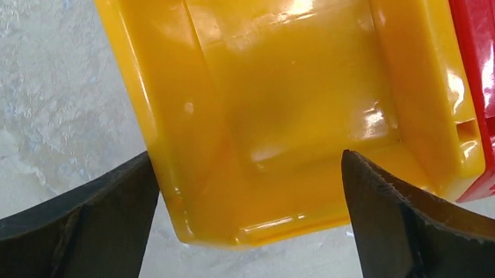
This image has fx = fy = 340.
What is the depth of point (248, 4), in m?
0.19
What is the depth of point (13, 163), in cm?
25.5
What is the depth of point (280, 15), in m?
0.19
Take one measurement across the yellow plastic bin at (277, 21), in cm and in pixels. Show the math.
True size ≈ 11.5 cm
Edges: (122, 72), (448, 4)
Size in pixels = sqrt((448 - 122)^2 + (72 - 4)^2) = 333 px
